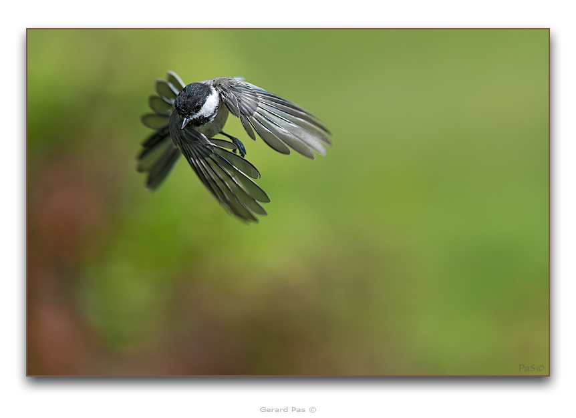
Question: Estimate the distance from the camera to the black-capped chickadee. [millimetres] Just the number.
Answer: 388

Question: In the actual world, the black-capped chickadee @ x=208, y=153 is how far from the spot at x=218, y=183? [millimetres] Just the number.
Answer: 17

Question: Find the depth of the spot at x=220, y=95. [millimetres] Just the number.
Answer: 381

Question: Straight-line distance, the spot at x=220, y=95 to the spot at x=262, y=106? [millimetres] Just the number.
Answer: 29

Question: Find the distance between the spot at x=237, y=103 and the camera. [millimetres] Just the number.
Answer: 366

